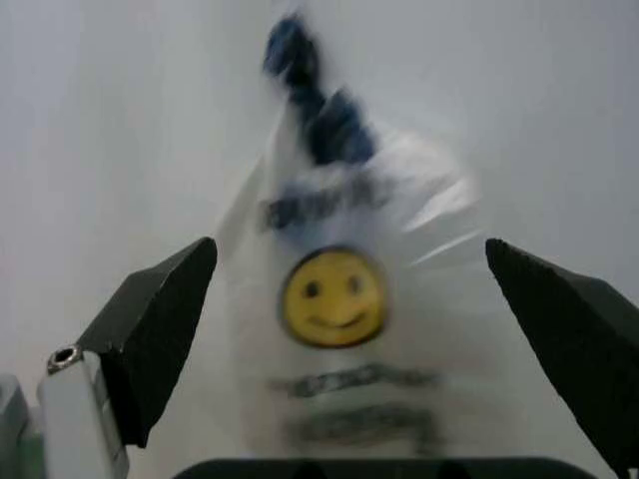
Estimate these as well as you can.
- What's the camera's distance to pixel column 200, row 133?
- 16.0 inches
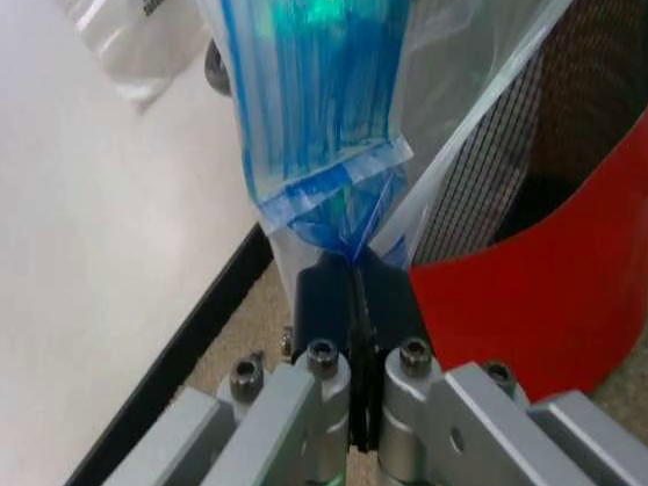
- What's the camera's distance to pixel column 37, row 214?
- 15.9 inches
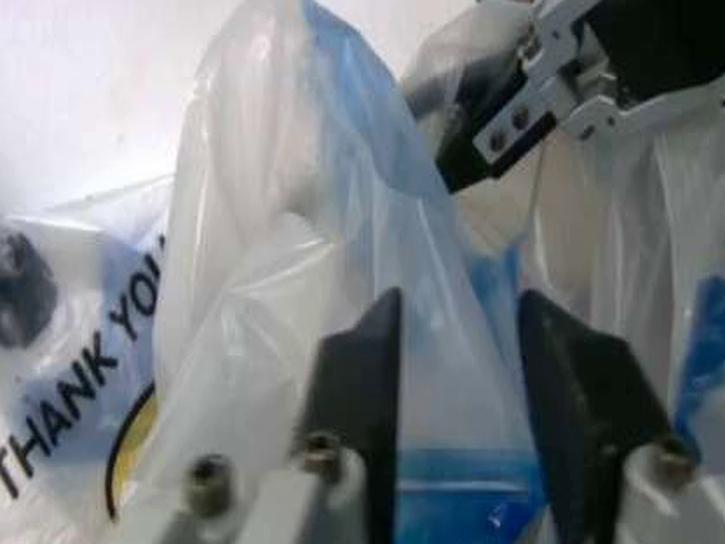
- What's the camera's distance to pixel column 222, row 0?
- 21.2 inches
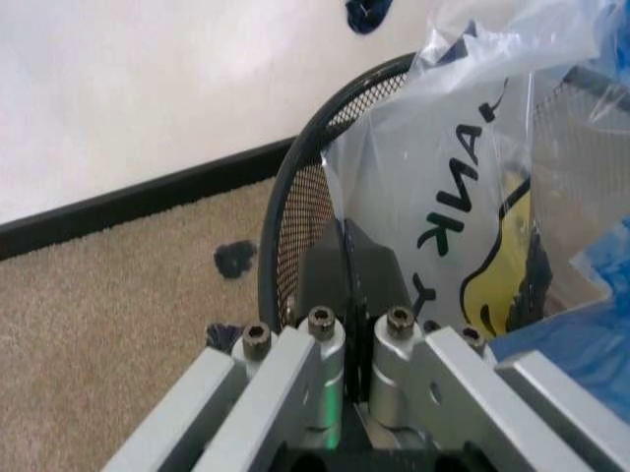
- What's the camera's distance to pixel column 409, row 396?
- 3.4 inches
